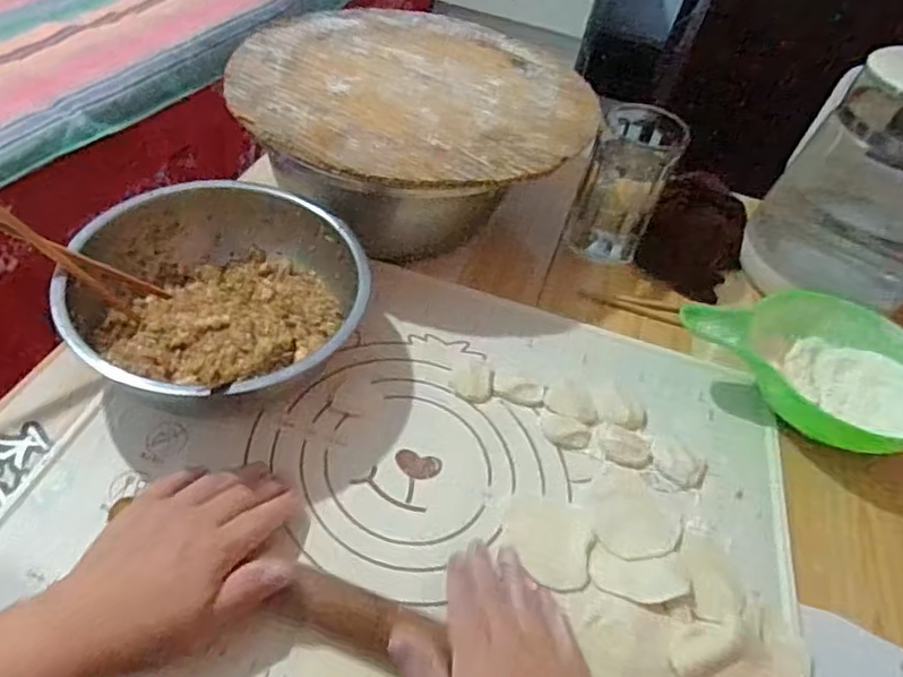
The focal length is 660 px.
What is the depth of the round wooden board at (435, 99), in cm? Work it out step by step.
Opposite edges: (223, 96), (597, 96)
Physical size ~ 37.2 cm
Size in the image = 597 - 223 = 374 px
Distance from the camera = focal length * physical size / size in the image = 660 * 37.2 / 374 = 65.6 cm
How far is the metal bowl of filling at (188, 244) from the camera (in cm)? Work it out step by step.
Opposite edges: (48, 292), (371, 292)
Physical size ~ 26.1 cm
Size in the image = 371 - 48 = 323 px
Distance from the camera = focal length * physical size / size in the image = 660 * 26.1 / 323 = 53.3 cm
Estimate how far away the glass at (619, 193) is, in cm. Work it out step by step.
Opposite edges: (654, 106), (599, 261)
Physical size ~ 15.9 cm
Size in the image = sqrt((654 - 599)**2 + (261 - 106)**2) = 164 px
Distance from the camera = focal length * physical size / size in the image = 660 * 15.9 / 164 = 64.0 cm
